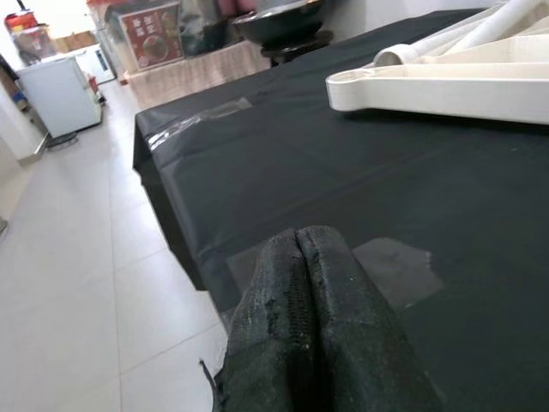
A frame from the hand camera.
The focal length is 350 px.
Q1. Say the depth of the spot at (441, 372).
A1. 148 millimeters

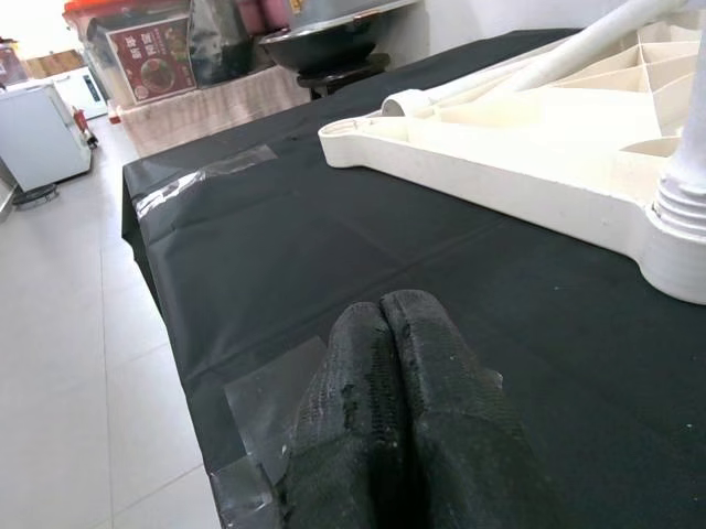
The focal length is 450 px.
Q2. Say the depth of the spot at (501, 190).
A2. 287 millimeters

